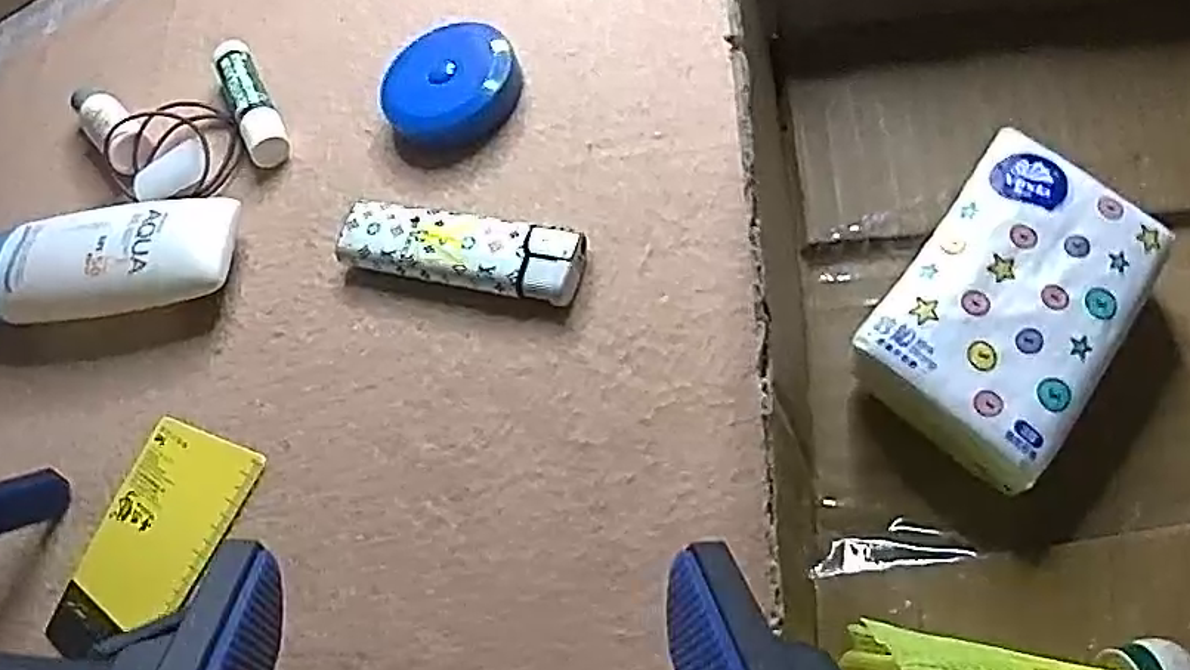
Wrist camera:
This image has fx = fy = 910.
To grasp the blue round disc @ (453, 86), what opening width is needed in cm? 4.7
